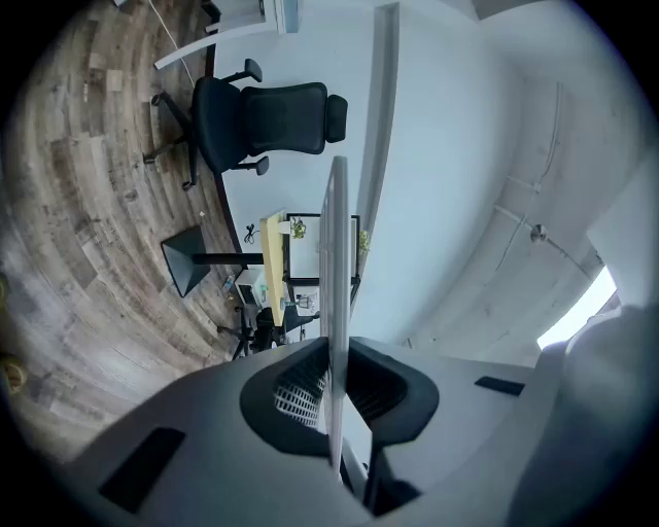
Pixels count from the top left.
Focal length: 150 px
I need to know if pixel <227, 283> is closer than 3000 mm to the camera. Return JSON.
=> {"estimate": true}
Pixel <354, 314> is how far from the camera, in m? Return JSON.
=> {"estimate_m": 2.290}
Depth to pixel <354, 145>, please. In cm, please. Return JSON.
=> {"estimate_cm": 106.5}
